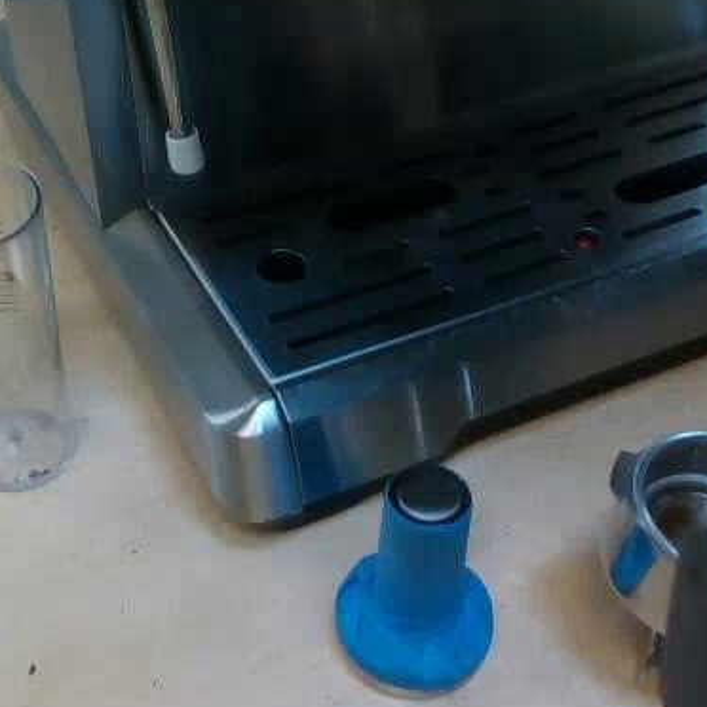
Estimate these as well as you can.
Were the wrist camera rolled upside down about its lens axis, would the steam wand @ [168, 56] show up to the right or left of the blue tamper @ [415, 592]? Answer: right
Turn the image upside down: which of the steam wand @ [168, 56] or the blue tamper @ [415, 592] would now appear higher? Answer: the blue tamper
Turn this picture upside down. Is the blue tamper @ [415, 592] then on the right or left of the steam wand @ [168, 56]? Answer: left
